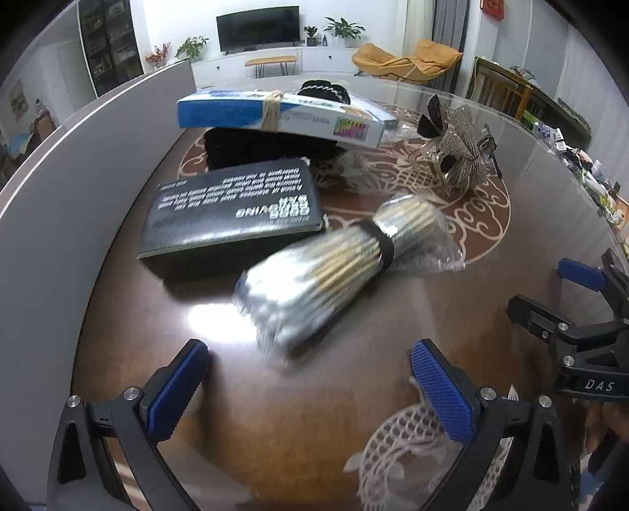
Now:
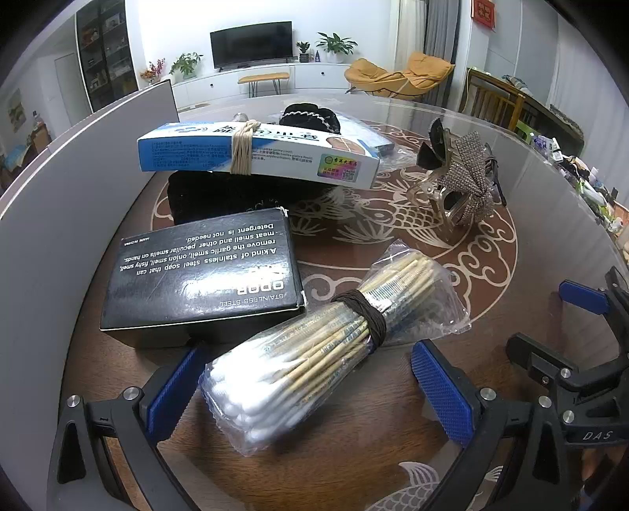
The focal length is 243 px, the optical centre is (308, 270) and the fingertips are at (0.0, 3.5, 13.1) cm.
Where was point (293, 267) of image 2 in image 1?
[316, 199]
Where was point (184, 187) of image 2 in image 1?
[217, 142]
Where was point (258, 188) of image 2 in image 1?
[281, 147]
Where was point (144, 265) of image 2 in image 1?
[182, 201]
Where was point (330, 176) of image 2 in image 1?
[343, 135]
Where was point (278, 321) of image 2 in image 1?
[304, 238]
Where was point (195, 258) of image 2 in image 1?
[230, 194]
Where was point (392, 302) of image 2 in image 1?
[399, 230]
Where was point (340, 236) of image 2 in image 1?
[350, 188]
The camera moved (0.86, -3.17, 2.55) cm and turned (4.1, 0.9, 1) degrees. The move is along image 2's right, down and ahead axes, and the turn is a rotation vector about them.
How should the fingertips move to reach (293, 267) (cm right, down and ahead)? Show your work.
Same point in image 1: (316, 199)
Lens distortion: small
With the camera's turn undone = (316, 199) rotated by (-4.1, -0.9, -1) degrees = (311, 217)
Parallax in y = 217 - 267 = -50 px
Pixels from centre = 217 - 270 = -53 px
Depth = (focal length · move down - pixels from centre · move ahead) / parallax = (243 · (-3.17) - (-53) · 2.55) / (-50) = (-770.31 - (-135.15)) / (-50) = -635.16 / (-50) = 12.7 cm
Right of the camera = (x - centre x) · depth / focal length = (293 - 308) · 12.7 / 243 = -0.8 cm
Down from the camera = (y - centre y) · depth / focal length = (267 - 270) · 12.7 / 243 = -0.2 cm
From the fingertips = (right, down, depth) - fingertips = (-0.8, -0.2, 12.7) - (0.0, 3.5, 13.1) = (-0.8, -3.7, -0.4) cm
Would closing now pinch that exact spot? no
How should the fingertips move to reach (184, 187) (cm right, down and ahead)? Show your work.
Same point in image 1: (217, 142)
Lens distortion: noticeable, but triangulation still works here
With the camera's turn undone = (217, 142) rotated by (-4.1, -0.9, -1) degrees = (214, 164)
Parallax in x = 214 - 184 = 30 px
Pixels from centre = 214 - 308 = -94 px
Depth = (focal length · move right - pixels from centre · move ahead) / parallax = (243 · 0.86 - (-94) · 2.55) / 30 = (208.98 - (-239.7)) / 30 = 448.68 / 30 = 15.0 cm
Right of the camera ≈ -8.9 cm
Down from the camera ≈ -6.0 cm
From the fingertips = (right, down, depth) - fingertips = (-8.9, -6.0, 15.0) - (0.0, 3.5, 13.1) = (-8.9, -9.5, 1.9) cm
Would closing now pinch that exact spot? no
